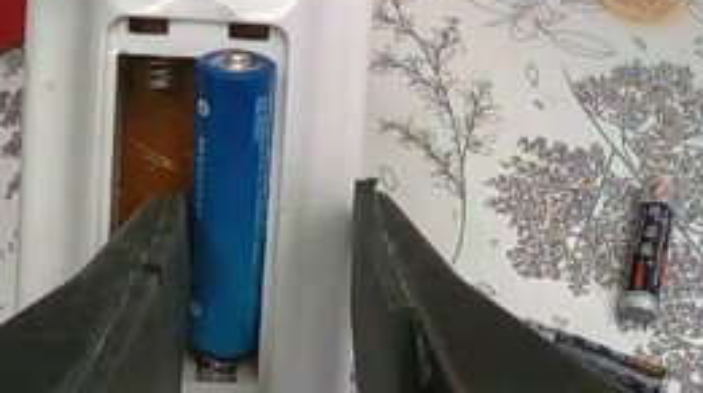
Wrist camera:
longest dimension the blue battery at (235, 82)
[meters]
0.043
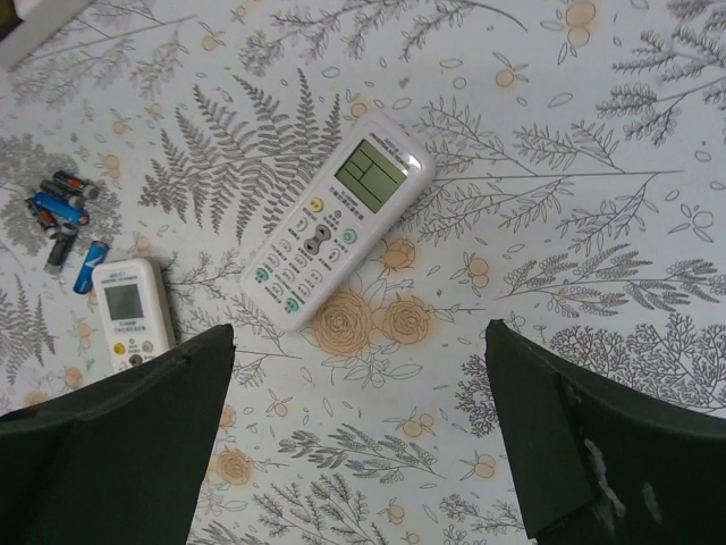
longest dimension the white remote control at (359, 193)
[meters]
0.128
